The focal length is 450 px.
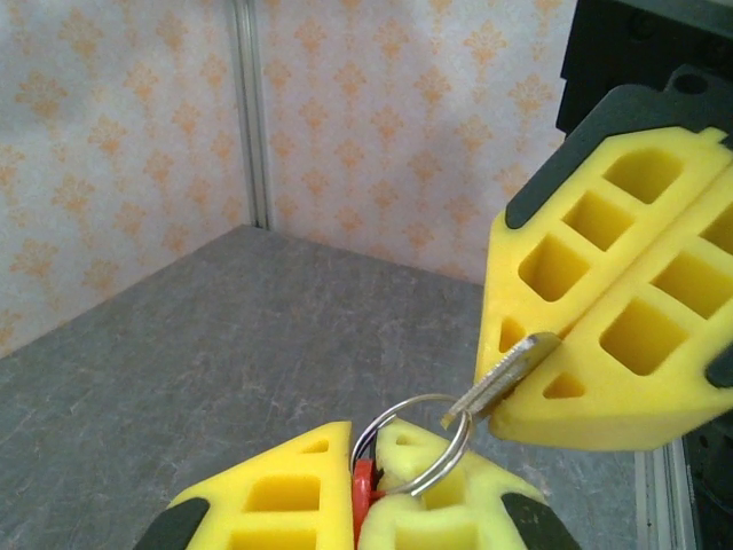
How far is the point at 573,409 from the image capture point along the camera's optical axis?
7.6cm

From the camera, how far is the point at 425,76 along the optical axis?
67.7 centimetres

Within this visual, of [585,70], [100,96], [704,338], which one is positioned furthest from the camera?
[100,96]

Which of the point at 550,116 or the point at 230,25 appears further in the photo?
the point at 230,25

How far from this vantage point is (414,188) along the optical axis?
0.767 metres

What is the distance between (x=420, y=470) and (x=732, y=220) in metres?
0.068

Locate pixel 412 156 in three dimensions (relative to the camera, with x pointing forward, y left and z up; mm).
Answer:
(743, -86, 197)

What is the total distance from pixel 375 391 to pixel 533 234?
0.454 m

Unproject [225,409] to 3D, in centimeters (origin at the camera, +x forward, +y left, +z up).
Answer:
(48.9, 14.8, -14.5)

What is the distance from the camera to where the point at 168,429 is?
46.5 centimetres

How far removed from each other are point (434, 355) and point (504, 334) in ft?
1.637

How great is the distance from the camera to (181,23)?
67.4 cm

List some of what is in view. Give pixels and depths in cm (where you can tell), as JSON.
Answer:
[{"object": "key", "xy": [504, 379], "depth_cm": 7.7}, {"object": "red tag", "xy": [364, 496], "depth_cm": 7.1}, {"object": "keyring", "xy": [415, 399]}]

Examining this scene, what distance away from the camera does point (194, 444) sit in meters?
0.450

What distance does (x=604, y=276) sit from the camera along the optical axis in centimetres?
7.9

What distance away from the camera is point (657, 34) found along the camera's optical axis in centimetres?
9.6

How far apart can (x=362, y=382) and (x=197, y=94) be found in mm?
542

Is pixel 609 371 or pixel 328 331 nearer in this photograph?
pixel 609 371
